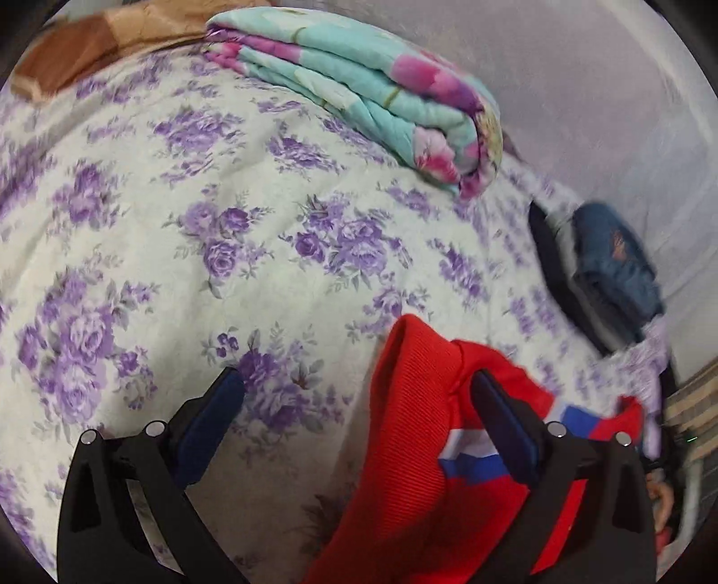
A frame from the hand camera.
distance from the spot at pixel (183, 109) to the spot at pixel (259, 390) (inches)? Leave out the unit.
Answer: 8.6
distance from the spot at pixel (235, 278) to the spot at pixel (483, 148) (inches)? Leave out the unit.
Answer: 10.1
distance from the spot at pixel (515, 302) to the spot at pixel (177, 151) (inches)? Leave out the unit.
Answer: 12.1
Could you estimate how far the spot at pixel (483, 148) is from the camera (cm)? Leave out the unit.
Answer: 22.9
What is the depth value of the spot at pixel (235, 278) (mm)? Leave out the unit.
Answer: 117
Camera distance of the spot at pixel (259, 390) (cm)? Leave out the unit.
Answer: 9.7
